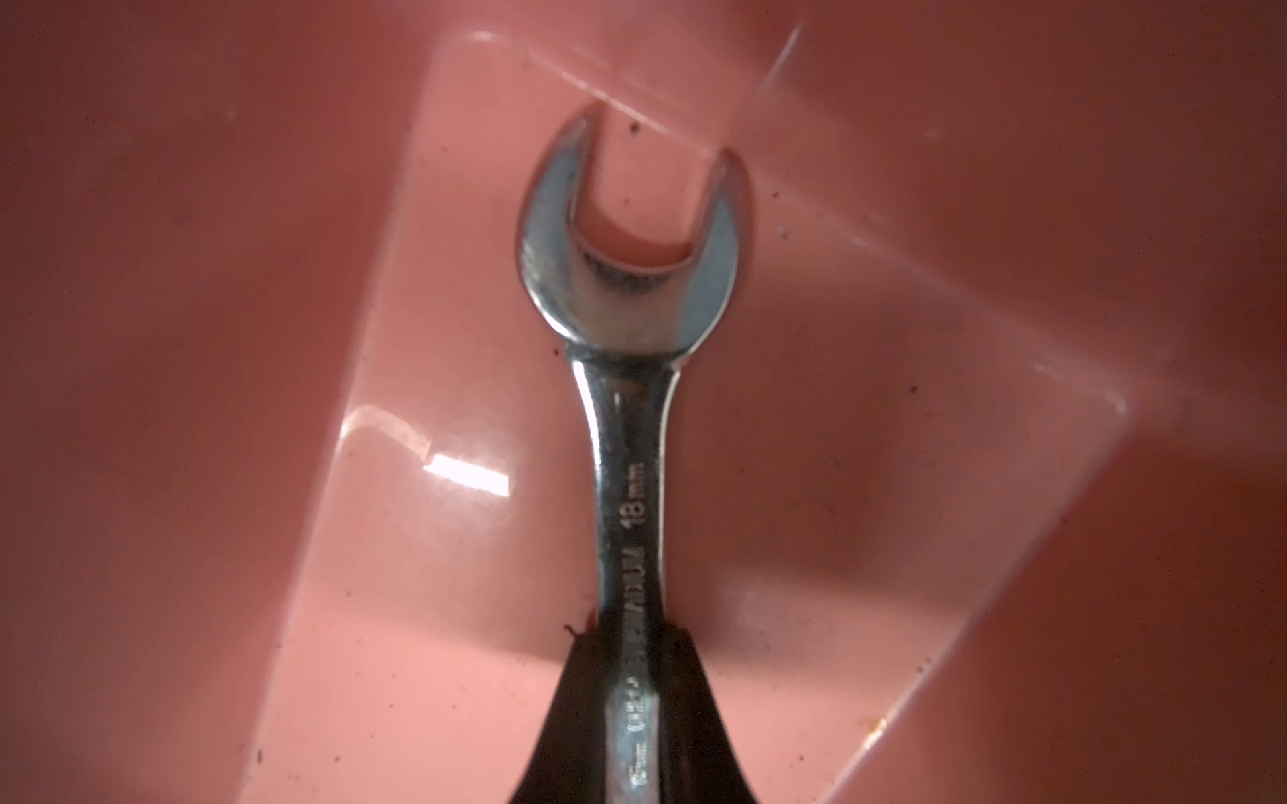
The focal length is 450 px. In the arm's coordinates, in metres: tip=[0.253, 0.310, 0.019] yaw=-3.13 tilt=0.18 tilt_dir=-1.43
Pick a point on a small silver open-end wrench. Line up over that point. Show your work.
Small silver open-end wrench: at (632, 316)
Spot straight below the gripper: (637, 657)
Error right in the image: about -0.001 m
Error up in the image: about 0.067 m
Image right, in the arm's axes = (cos(yaw), sin(yaw)) = (cos(-3.13), sin(-3.13)) = (-1.000, -0.012)
Image up, in the arm's axes = (-sin(yaw), cos(yaw)) = (0.012, -1.000)
Move = error right * image right + error up * image up = -0.001 * (-1.000, -0.012) + 0.067 * (0.012, -1.000) = (0.002, -0.067) m
Target = tip + move = (0.253, 0.310) + (0.002, -0.067) = (0.255, 0.243) m
Length of the move = sqrt(0.002^2 + (-0.067)^2) = 0.067 m
Already lined up (within 0.02 m)? 0.067 >= 0.02, so no
